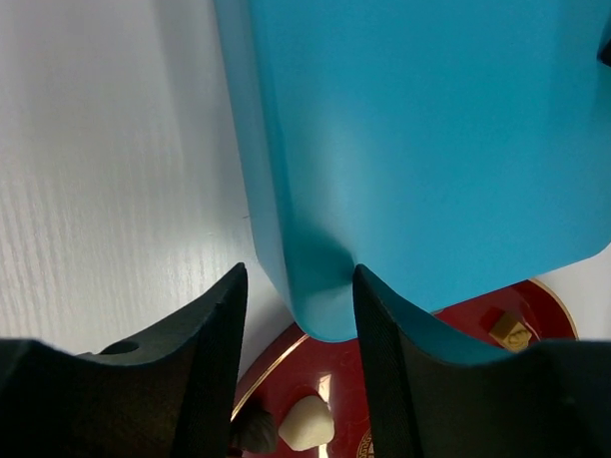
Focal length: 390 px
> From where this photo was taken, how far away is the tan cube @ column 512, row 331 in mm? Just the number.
275
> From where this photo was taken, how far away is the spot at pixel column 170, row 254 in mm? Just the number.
192
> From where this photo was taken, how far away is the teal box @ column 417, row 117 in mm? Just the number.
142
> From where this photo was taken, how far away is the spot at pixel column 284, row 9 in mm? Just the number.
116
